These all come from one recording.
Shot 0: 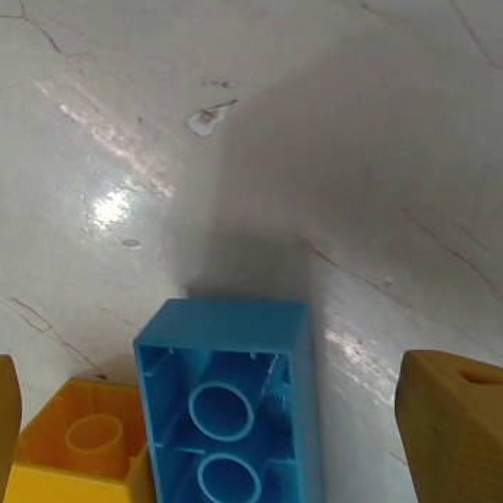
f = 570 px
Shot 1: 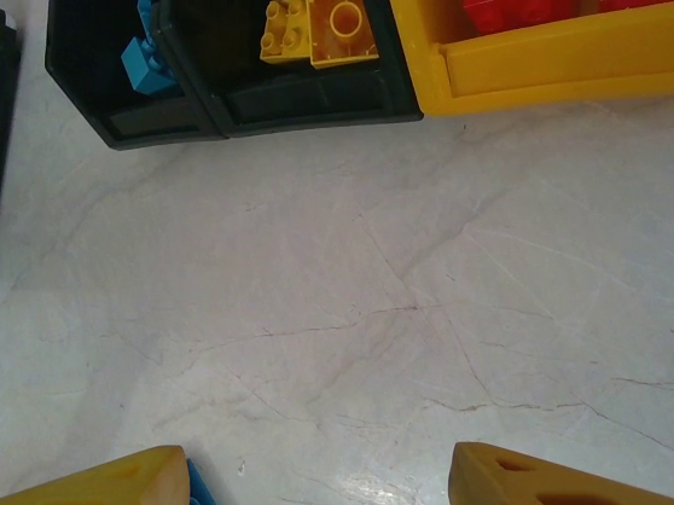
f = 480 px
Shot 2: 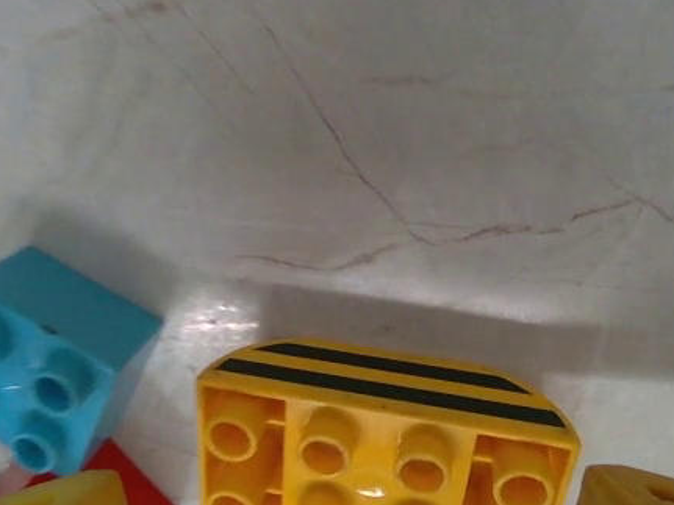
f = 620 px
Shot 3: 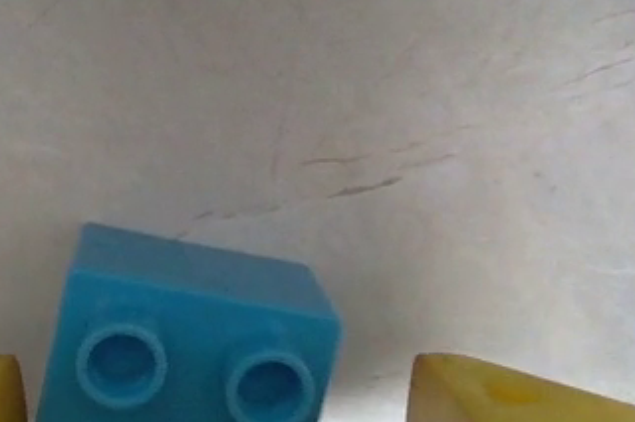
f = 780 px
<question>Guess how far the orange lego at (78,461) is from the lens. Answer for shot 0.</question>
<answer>~12 cm.</answer>
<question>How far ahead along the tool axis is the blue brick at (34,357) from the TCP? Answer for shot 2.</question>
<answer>~2 cm.</answer>
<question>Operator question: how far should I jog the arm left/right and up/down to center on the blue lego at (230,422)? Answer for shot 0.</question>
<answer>0 cm right, then 2 cm down.</answer>
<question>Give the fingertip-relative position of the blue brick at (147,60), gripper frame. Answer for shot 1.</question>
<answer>11 cm left, then 7 cm up, then 28 cm forward.</answer>
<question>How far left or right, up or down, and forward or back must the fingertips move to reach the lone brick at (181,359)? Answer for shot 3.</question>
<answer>0 cm left, then 1 cm up, then 1 cm back.</answer>
